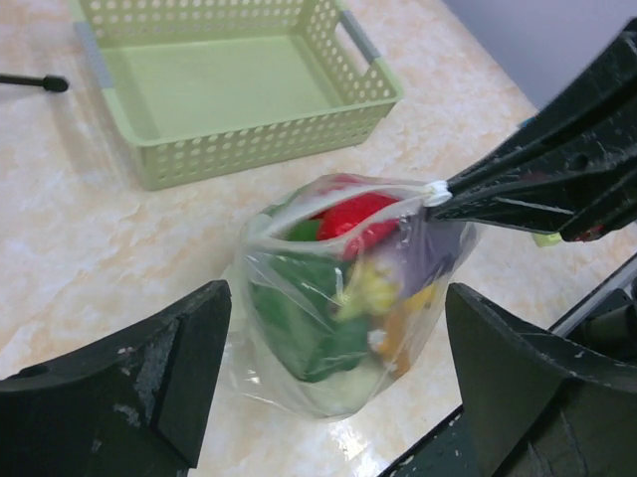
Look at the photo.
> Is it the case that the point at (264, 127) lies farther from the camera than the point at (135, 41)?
No
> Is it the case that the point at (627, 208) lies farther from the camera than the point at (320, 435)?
No
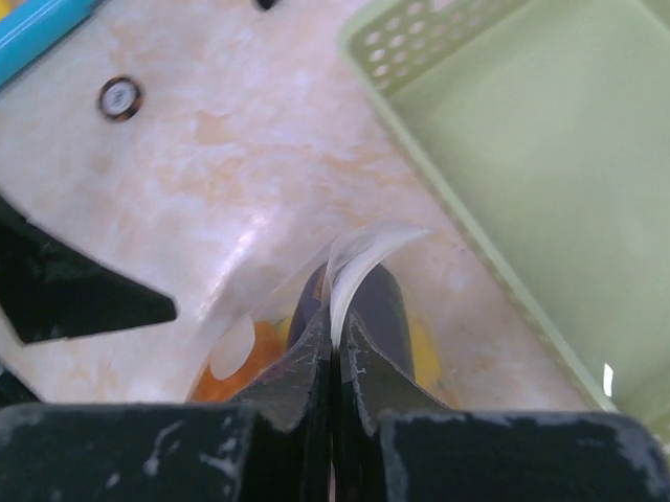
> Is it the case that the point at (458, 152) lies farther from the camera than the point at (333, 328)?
Yes
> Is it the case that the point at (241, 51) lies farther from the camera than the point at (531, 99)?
Yes
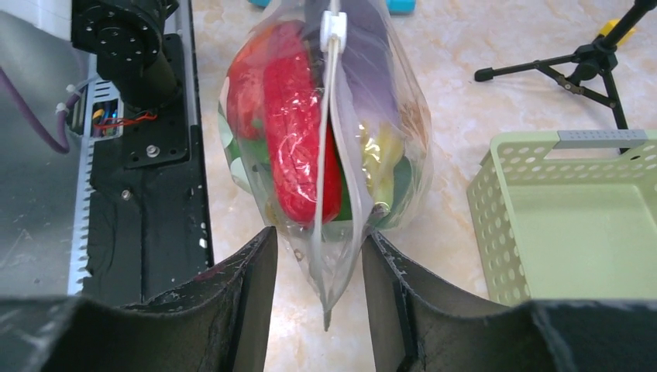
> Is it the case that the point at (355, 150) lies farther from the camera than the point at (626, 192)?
No
